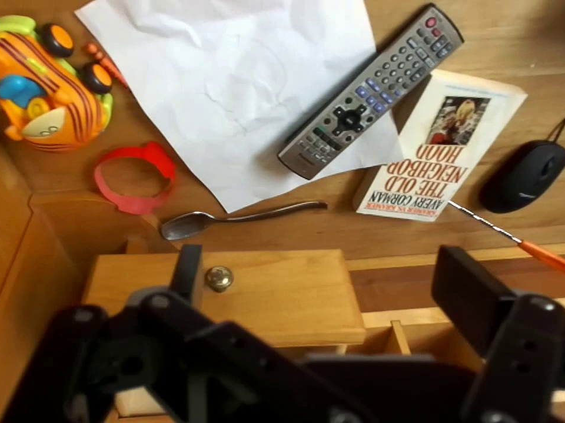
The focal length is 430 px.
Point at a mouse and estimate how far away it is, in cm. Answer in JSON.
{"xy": [528, 172], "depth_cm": 48.0}
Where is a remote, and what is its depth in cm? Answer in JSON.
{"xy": [429, 40], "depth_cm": 37.3}
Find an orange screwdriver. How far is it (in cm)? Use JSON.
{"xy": [554, 260], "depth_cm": 52.1}
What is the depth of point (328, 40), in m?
0.376
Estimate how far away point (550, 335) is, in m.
0.096
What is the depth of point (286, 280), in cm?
33.8
